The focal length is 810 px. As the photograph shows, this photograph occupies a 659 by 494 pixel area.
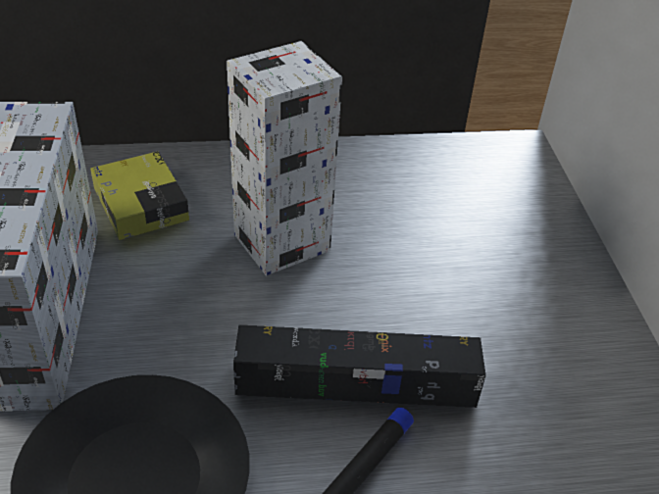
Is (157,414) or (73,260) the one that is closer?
(157,414)

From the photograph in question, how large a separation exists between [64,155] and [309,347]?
0.254m

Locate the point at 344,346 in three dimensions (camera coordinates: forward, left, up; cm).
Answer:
(65.0, -1.2, -8.0)

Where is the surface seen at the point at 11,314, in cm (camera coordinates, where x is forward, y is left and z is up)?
(56.7, 22.2, -4.7)

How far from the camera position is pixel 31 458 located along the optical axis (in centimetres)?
59.6

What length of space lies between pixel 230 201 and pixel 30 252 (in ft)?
0.988

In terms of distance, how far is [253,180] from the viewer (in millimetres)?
710

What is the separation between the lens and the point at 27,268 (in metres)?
0.557

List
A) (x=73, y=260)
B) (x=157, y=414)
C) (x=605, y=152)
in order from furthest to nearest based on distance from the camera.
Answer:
(x=605, y=152), (x=73, y=260), (x=157, y=414)

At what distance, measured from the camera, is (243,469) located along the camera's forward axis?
0.596 m

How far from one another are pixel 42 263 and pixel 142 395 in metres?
0.132

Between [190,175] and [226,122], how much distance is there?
418mm

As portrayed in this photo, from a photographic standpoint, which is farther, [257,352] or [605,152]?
[605,152]

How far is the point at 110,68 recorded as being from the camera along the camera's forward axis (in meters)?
1.181

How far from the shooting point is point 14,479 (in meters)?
0.581

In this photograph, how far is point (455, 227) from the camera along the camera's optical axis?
2.719 ft

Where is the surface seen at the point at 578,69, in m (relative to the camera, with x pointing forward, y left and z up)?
(0.860, -0.263, 0.188)

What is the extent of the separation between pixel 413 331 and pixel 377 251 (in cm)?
10.6

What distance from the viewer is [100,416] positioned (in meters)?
0.632

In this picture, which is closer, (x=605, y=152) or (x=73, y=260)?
(x=73, y=260)

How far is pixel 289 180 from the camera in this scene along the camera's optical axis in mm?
703

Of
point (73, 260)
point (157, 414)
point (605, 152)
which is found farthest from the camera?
point (605, 152)

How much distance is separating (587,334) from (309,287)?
0.256m
